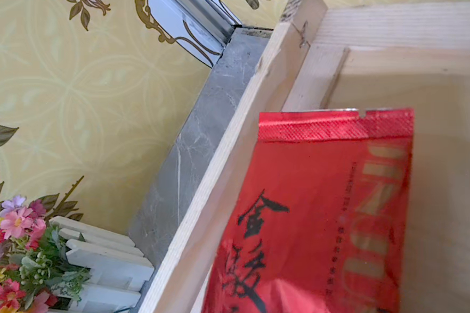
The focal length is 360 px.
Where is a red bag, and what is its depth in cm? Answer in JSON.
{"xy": [330, 170], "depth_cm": 10.4}
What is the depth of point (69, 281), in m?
0.409
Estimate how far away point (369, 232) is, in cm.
9.0
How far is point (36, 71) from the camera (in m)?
0.490
